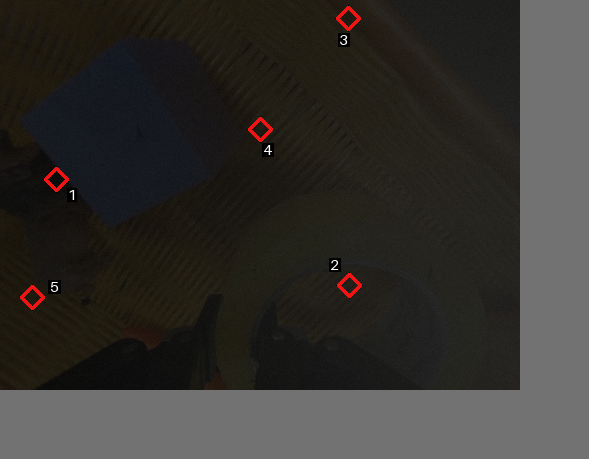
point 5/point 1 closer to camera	point 1
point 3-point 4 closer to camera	point 3
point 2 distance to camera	20.4 centimeters
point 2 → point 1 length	17.6 centimeters
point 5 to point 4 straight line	19.6 centimeters
